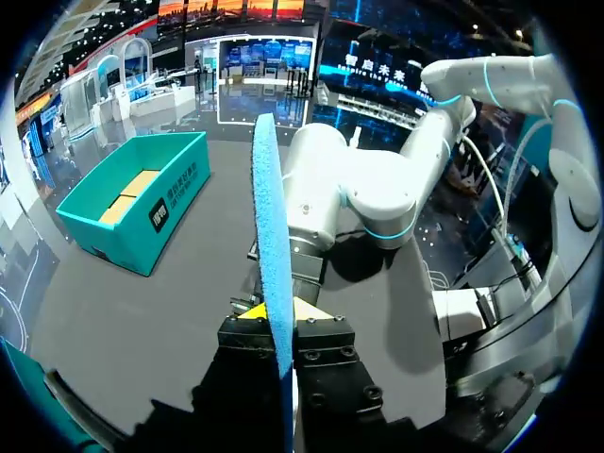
Input: Depth estimate for the spot at (271,264), please. Answer in mm. Roughly is fine. Tell me briefly.
Output: It's roughly 72 mm from the lens.
Input: Depth estimate for the spot at (158,305), please. Answer in mm. Roughly is fine. Tell me briefly.
Output: It's roughly 280 mm from the lens.
Input: Depth estimate for the spot at (174,266), please. Answer in mm. Roughly is fine. Tell me briefly.
Output: It's roughly 342 mm from the lens.
Input: Depth estimate for the spot at (229,91), please. Answer in mm. Roughly is fine. Tell me briefly.
Output: It's roughly 3453 mm from the lens.
Input: Depth estimate for the spot at (430,204), please. Answer in mm. Roughly is fine. Tell me briefly.
Output: It's roughly 2079 mm from the lens.
Input: Depth estimate for the spot at (294,261), please. Answer in mm. Roughly is fine. Tell me briefly.
Output: It's roughly 222 mm from the lens.
